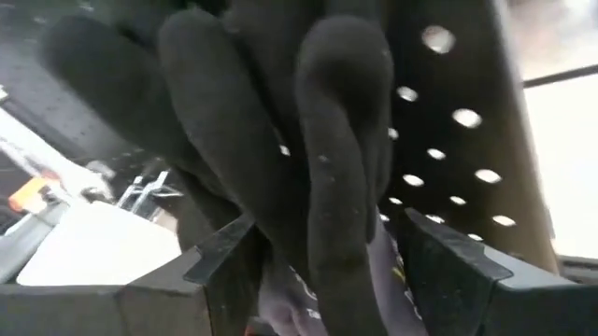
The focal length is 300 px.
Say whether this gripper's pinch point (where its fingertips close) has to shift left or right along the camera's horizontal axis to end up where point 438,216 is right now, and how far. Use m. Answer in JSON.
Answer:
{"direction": "right", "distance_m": 0.036}

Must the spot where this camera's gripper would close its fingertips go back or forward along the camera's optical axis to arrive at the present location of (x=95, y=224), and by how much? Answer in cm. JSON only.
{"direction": "forward", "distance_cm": 7.6}

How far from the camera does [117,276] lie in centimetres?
17.0

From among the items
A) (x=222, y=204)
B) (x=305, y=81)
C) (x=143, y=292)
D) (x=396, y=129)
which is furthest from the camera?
(x=222, y=204)

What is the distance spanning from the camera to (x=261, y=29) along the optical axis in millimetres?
72

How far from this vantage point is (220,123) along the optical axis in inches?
2.91

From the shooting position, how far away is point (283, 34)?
2.83 inches

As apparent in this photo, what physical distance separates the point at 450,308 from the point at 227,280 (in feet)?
0.174

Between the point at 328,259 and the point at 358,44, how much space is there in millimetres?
51

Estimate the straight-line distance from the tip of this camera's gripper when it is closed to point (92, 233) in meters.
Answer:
0.158

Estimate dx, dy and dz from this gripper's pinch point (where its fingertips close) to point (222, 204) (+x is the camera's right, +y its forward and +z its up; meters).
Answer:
(-0.043, 0.011, 0.004)

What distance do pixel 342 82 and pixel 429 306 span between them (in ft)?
0.209

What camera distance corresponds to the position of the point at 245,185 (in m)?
0.081

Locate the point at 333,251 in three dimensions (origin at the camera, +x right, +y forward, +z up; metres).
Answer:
(0.007, 0.075, -0.021)

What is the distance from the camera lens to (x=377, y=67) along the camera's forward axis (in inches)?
2.48

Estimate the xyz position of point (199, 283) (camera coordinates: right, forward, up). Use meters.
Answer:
(-0.020, 0.057, -0.022)

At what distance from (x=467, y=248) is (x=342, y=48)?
0.055m

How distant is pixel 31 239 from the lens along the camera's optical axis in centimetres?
75.4

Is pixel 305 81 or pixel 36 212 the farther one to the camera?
pixel 36 212

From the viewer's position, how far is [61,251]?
175mm

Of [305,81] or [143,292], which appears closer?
[143,292]

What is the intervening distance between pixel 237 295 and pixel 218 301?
0.013m

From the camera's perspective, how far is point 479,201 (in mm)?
92

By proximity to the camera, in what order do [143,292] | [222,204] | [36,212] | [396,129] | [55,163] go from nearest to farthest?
1. [143,292]
2. [396,129]
3. [222,204]
4. [55,163]
5. [36,212]

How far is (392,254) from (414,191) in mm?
23

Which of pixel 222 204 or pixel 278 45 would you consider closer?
pixel 278 45

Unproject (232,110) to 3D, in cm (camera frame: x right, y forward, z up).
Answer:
(-1.8, 7.4, 1.4)
